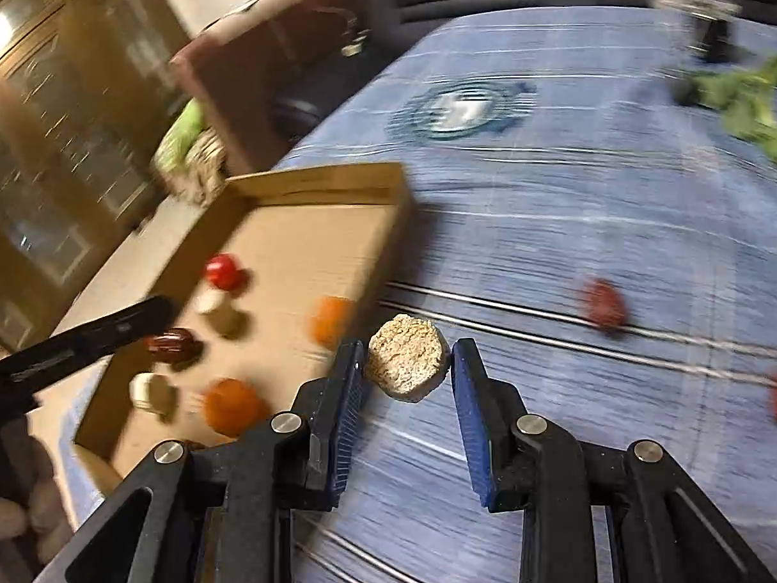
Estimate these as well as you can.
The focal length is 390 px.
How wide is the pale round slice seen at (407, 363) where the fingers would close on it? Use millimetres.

around 26 mm

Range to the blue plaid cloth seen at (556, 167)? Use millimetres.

around 281 mm

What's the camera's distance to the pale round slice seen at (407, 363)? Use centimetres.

around 11.4 cm

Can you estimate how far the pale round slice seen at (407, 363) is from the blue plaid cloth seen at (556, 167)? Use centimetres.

around 22.4 cm

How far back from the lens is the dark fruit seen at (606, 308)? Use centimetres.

around 17.8 cm

